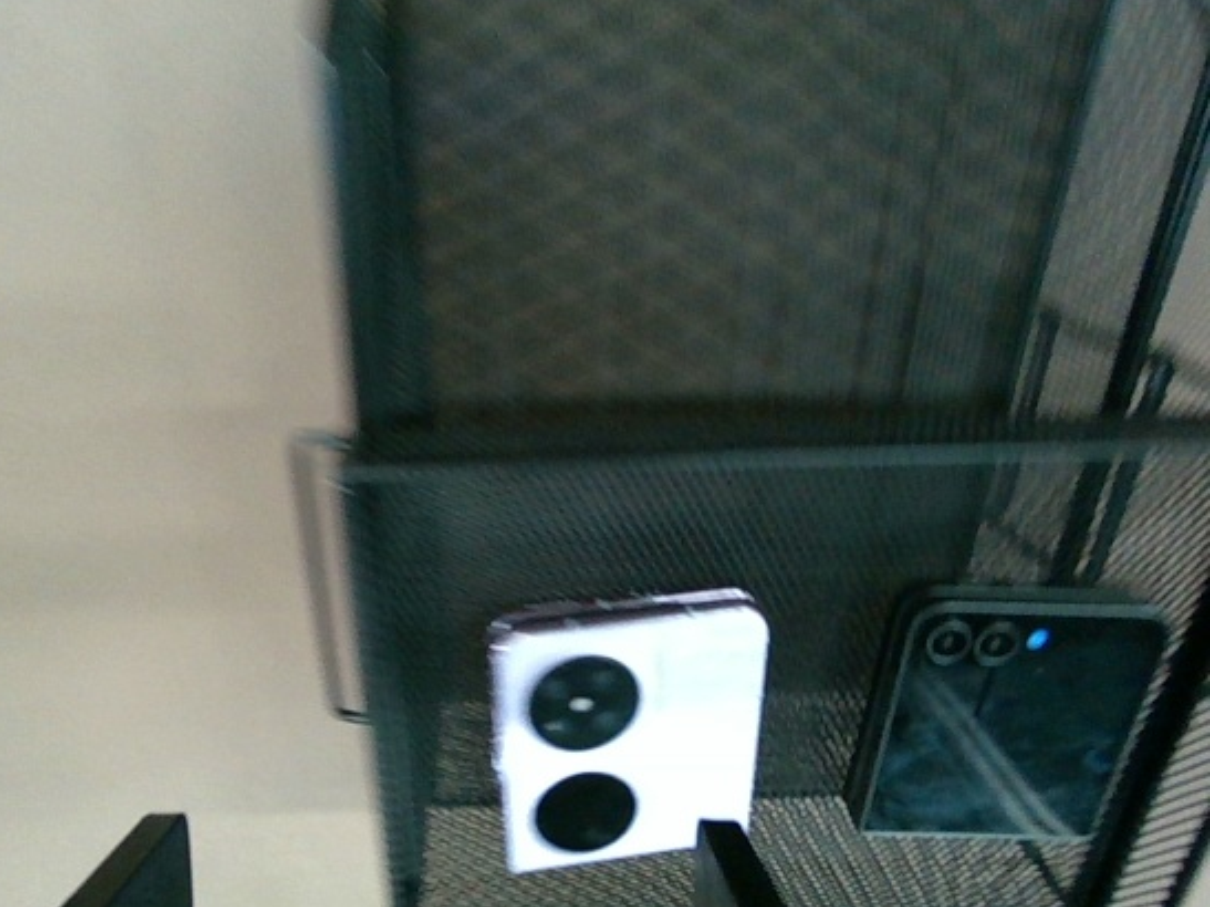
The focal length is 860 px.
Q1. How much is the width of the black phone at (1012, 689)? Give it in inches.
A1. 3.1 in

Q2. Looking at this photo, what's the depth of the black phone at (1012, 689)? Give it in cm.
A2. 24.2 cm

